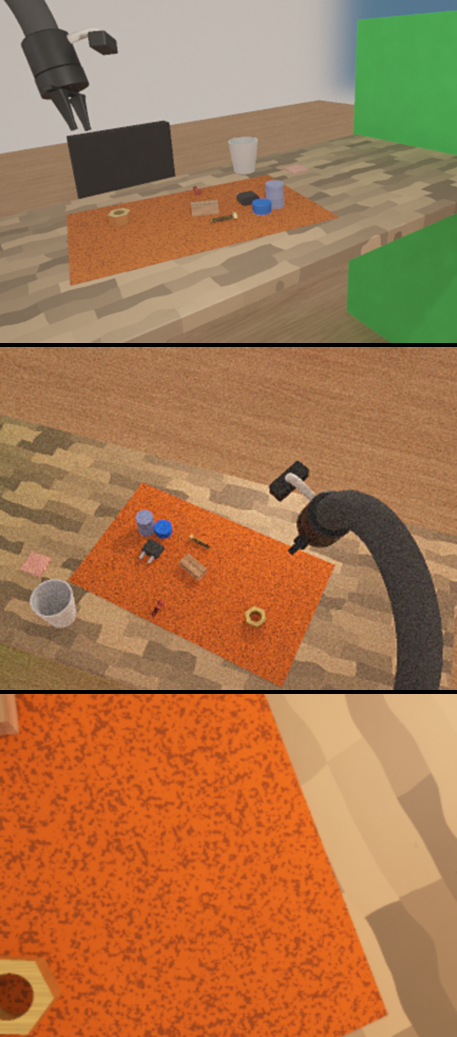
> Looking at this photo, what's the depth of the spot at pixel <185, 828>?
The camera is 0.332 meters from the spot at pixel <185, 828>.
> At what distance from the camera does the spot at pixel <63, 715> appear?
Its depth is about 0.332 meters.
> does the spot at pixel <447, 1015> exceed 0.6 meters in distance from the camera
no
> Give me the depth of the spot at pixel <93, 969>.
The camera is 0.321 meters from the spot at pixel <93, 969>.
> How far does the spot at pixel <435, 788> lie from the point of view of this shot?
Approximately 0.349 meters.
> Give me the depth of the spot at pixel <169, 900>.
About 0.328 meters.
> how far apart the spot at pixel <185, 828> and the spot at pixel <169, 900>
It comes to 0.044 meters.
